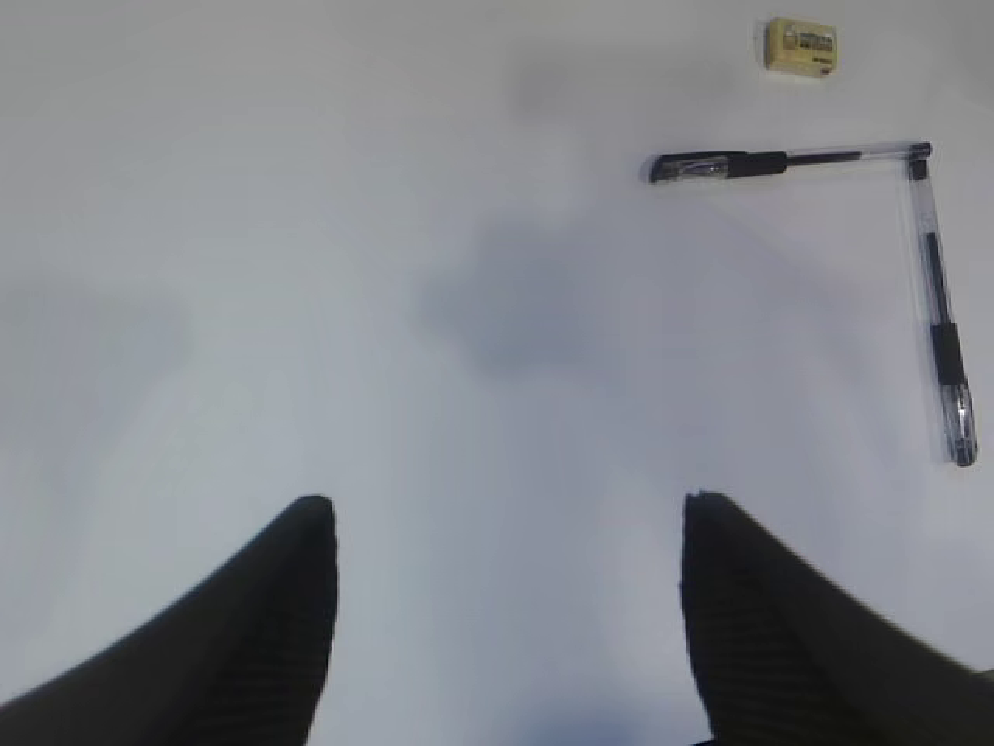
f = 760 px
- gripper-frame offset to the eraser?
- Right: 14.1 centimeters, up: 7.6 centimeters and forward: 29.7 centimeters
